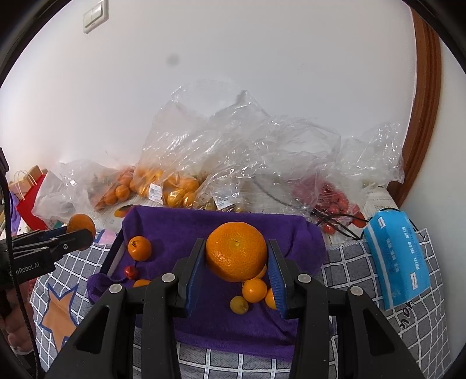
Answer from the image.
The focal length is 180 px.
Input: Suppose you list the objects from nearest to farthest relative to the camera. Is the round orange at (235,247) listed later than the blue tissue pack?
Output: no
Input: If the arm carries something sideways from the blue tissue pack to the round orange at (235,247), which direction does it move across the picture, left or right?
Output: left
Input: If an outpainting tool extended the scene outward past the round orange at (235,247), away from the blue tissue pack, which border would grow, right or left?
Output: left
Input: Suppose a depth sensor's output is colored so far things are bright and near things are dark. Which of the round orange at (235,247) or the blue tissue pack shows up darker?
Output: the round orange
